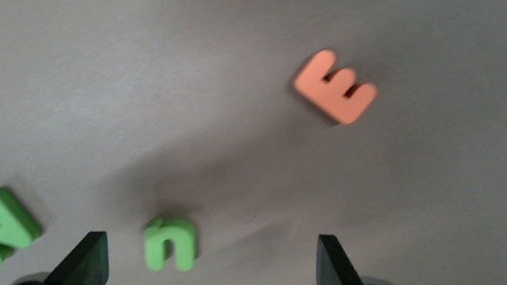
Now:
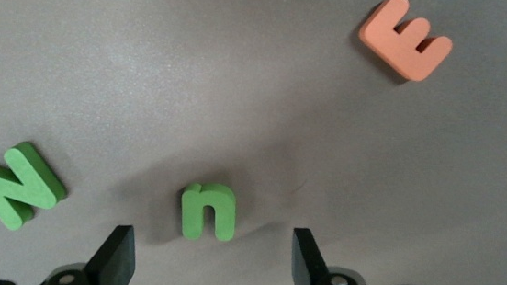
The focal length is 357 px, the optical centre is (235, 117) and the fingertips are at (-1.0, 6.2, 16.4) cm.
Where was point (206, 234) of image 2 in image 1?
[167, 266]
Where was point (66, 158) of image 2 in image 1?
[40, 200]
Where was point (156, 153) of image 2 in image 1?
[121, 194]
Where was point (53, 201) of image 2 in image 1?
[29, 240]
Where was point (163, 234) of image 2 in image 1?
[128, 268]
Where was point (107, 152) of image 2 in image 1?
[78, 192]
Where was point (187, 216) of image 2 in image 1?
[150, 250]
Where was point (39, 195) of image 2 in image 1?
[15, 235]
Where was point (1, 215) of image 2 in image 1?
out of view
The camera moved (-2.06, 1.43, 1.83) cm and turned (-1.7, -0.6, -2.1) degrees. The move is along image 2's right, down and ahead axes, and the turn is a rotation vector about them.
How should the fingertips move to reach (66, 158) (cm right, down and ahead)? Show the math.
Same point in image 1: (40, 200)
Lens distortion: small
Corrected for the turn = (40, 200) rotated by (1.7, 0.6, 2.1) degrees = (43, 181)
Shift in x = 43 - 66 = -23 px
Pixels from centre = 43 - 235 = -192 px
Depth = (focal length × move right - pixels from centre × move ahead) / shift = (357 × (-2.06) - (-192) × 1.83) / (-23) = (-735.42 - (-351.36)) / (-23) = -384.06 / (-23) = 16.7 cm
Right of the camera = (x - centre x) × depth / focal length = (66 - 235) × 16.7 / 357 = -7.9 cm
Down from the camera = (y - centre y) × depth / focal length = (158 - 117) × 16.7 / 357 = 1.9 cm
From the fingertips = (right, down, depth) - fingertips = (-7.9, 1.9, 16.7) - (-1.0, 6.2, 16.4) = (-6.9, -4.3, 0.3) cm
If I closed now, would that point be between the fingertips? no
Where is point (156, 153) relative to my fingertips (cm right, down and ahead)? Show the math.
Same point in image 1: (121, 194)
Lens distortion: small
Corrected for the turn = (121, 194) rotated by (1.7, 0.6, 2.1) degrees = (123, 179)
Shift in x = 123 - 156 = -33 px
Pixels from centre = 123 - 235 = -112 px
Depth = (focal length × move right - pixels from centre × move ahead) / shift = (357 × (-2.06) - (-112) × 1.83) / (-33) = (-735.42 - (-204.96)) / (-33) = -530.46 / (-33) = 16.1 cm
Right of the camera = (x - centre x) × depth / focal length = (156 - 235) × 16.1 / 357 = -3.6 cm
Down from the camera = (y - centre y) × depth / focal length = (153 - 117) × 16.1 / 357 = 1.6 cm
From the fingertips = (right, down, depth) - fingertips = (-3.6, 1.6, 16.1) - (-1.0, 6.2, 16.4) = (-2.6, -4.6, -0.3) cm
If I closed now, would that point be between the fingertips? no
